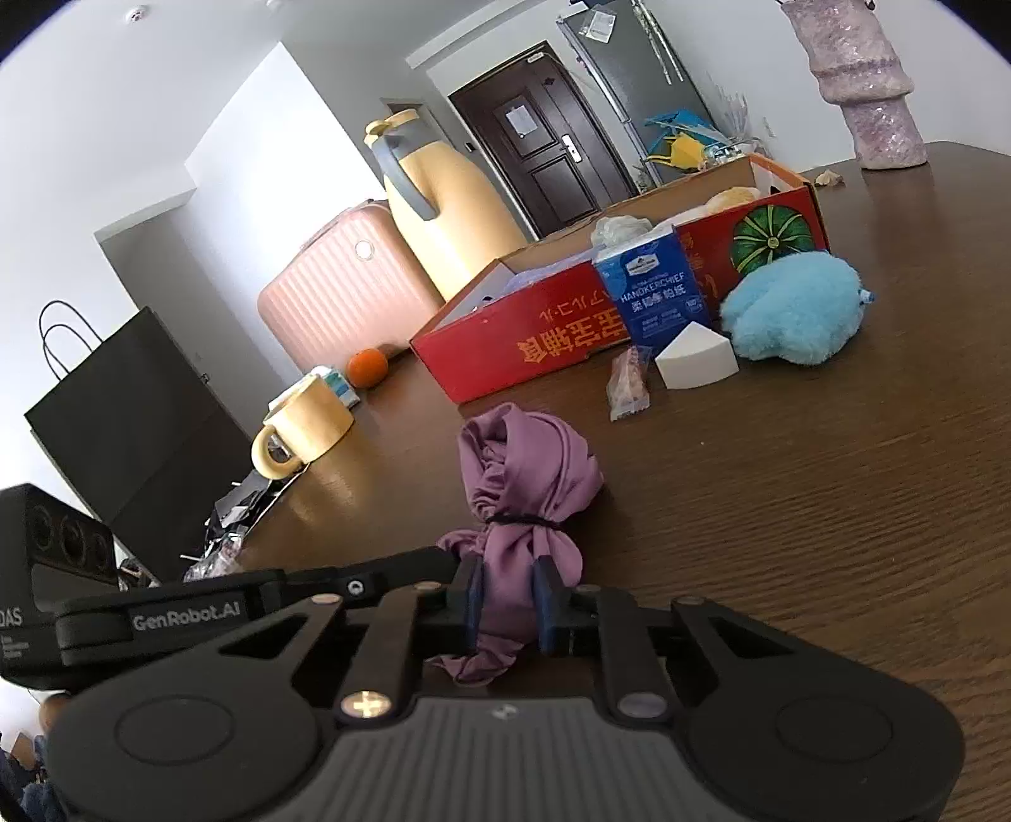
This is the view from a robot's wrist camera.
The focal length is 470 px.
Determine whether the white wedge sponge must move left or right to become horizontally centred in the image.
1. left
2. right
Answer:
1.
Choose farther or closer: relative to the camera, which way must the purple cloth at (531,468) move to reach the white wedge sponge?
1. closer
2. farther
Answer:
2.
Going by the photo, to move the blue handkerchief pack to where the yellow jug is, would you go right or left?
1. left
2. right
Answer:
1.
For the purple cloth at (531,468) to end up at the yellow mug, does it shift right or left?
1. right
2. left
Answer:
2.
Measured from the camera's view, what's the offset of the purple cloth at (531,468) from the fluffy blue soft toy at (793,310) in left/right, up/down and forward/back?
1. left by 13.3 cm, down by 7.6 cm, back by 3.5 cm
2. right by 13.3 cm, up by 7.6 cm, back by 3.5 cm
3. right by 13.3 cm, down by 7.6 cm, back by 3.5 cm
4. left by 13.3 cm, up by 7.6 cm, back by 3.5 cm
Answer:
1.
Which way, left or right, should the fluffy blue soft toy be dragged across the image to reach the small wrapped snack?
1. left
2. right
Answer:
1.
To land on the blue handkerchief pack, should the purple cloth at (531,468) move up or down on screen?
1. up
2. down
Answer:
1.
